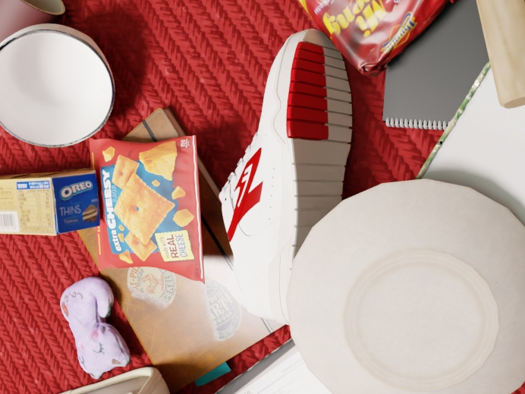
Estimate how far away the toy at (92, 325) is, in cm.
70.4
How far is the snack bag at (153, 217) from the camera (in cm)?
64.3
